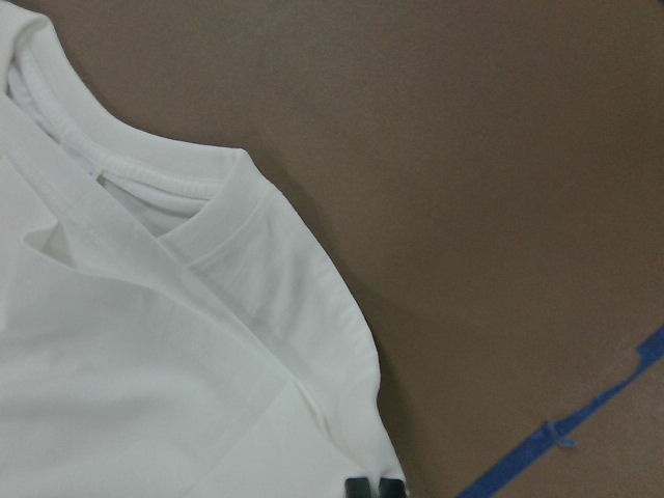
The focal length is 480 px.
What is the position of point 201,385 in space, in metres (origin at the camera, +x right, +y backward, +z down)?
(-0.066, -0.240, 0.069)

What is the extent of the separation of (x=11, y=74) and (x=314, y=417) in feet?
0.79

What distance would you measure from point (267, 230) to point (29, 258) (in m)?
0.12

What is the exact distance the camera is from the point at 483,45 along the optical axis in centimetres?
23.2

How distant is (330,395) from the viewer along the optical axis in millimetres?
210

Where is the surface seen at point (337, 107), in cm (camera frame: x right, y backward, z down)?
(0.2, -24.3, -7.1)

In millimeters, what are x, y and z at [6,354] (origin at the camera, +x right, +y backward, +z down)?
(-172, -252, 56)

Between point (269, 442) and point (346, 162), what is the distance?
5.43 inches

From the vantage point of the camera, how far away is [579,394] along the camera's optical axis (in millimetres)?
220

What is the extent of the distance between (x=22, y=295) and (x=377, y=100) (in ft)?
0.68

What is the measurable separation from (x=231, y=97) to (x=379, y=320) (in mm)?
138

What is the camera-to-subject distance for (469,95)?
23.3cm

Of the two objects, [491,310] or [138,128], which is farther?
[138,128]

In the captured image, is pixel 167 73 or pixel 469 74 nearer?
pixel 469 74

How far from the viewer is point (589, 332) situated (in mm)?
220

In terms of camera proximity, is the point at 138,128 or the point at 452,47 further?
the point at 138,128

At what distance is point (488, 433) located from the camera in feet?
0.74

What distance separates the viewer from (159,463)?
0.24 metres

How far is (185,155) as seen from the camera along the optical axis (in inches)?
9.77

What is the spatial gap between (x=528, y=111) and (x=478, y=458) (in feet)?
0.55

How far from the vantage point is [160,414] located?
24.4cm
